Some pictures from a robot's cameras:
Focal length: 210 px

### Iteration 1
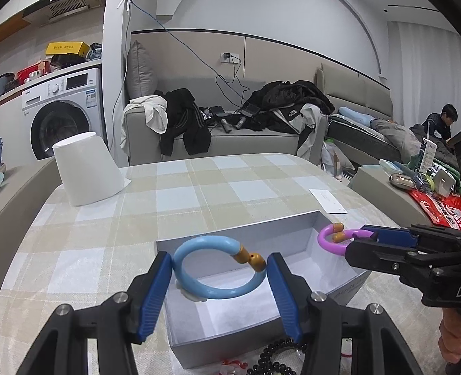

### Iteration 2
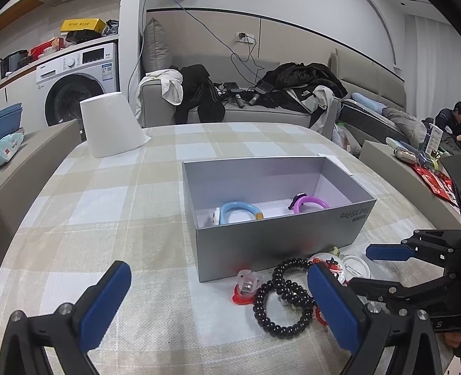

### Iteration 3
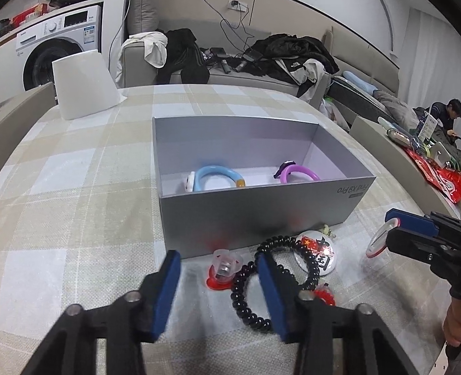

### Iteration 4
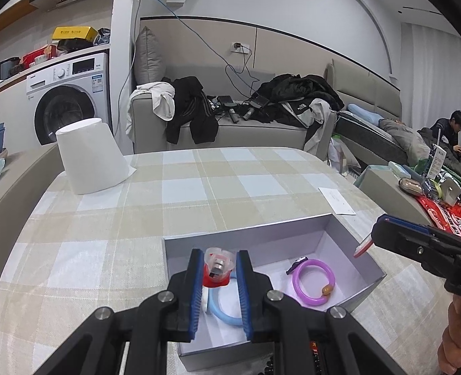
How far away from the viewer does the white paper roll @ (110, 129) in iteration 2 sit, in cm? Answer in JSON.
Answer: {"estimate_cm": 33.4}
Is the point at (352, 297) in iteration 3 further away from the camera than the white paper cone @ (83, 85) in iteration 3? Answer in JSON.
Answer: {"estimate": false}
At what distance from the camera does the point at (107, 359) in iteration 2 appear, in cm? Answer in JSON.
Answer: {"estimate_cm": 8.7}
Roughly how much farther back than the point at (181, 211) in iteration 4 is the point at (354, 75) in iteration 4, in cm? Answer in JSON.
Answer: {"estimate_cm": 154.2}
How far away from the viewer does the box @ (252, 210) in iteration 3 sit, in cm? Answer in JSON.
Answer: {"estimate_cm": 12.2}
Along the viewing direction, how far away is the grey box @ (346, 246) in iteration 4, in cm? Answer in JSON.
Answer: {"estimate_cm": 19.0}
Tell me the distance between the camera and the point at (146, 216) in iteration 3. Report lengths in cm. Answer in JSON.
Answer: {"estimate_cm": 15.9}
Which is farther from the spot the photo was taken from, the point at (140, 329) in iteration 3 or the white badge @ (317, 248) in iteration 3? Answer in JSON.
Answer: {"estimate": "white badge @ (317, 248) in iteration 3"}
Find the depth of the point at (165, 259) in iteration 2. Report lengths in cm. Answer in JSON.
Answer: {"estimate_cm": 17.5}
